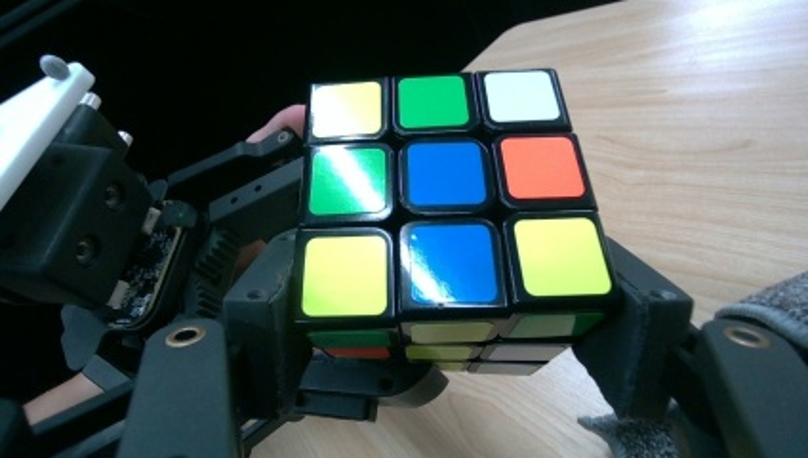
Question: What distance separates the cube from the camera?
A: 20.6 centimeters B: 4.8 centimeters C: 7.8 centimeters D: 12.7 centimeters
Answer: C

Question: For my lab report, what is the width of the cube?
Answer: 1.6 centimeters

